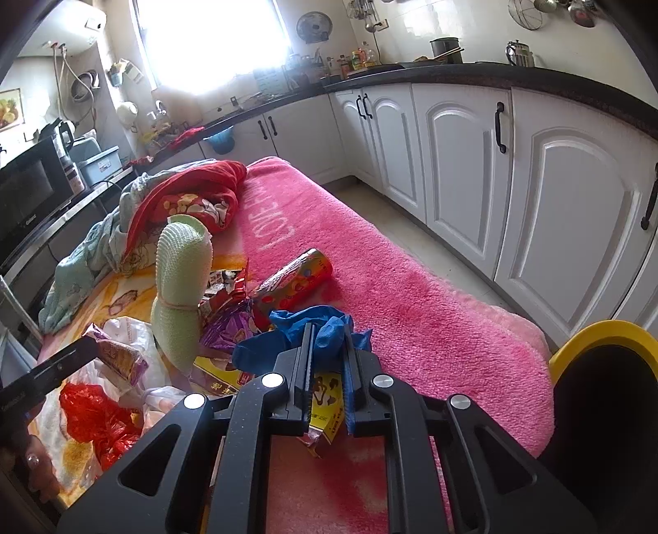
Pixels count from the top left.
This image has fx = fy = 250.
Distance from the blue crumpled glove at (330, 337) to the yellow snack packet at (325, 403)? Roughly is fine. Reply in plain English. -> Roughly 5 cm in a straight line.
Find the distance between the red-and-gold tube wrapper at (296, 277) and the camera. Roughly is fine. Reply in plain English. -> I'd estimate 21 cm.
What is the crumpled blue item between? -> It is between the two black jaws of the gripper.
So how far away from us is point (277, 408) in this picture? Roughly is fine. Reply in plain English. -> It's about 7 cm away.
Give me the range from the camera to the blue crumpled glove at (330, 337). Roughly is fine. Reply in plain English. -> Somewhere near 10 cm.
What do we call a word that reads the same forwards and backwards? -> A word that reads the same both ways is called a palindrome.
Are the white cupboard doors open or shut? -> They are shut.
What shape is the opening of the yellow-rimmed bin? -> The opening of the bin is rounded.
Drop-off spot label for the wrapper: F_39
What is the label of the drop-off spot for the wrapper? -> The drop-off spot for the wrapper is labelled F_39.
